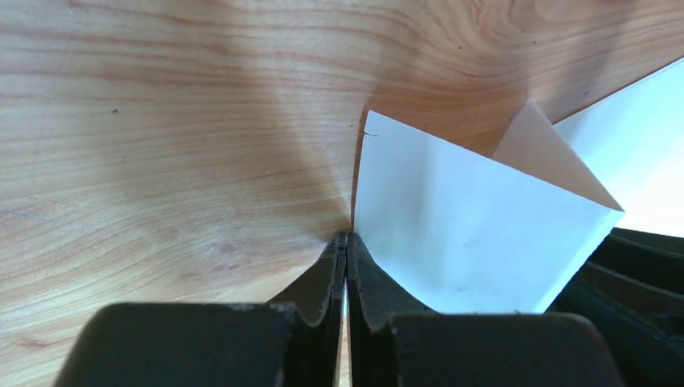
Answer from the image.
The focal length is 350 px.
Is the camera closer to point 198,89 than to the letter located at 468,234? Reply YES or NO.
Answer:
YES
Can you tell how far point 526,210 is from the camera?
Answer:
0.102 m
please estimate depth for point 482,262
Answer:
0.117 m
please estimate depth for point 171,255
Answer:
0.124 m
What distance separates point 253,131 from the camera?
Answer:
0.105 m
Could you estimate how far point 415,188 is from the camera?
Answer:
0.120 m
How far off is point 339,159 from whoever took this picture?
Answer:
0.123 m
